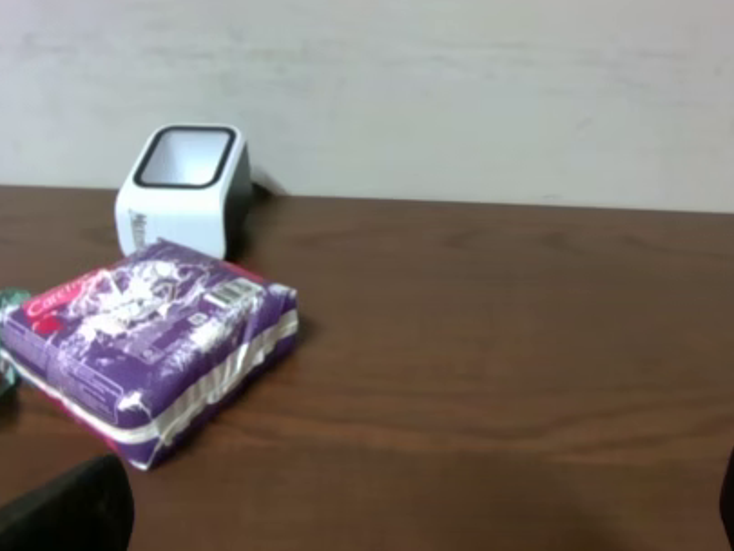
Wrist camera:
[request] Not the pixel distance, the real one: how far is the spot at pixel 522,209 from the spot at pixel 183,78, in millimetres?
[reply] 353mm.
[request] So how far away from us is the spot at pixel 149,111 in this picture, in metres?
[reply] 0.603m.
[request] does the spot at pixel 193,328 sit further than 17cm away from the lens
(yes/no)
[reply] Yes.
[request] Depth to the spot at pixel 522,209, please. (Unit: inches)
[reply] 23.1in.
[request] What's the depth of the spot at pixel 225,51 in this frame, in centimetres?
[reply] 56.4cm.
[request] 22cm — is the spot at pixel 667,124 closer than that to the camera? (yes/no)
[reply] No.
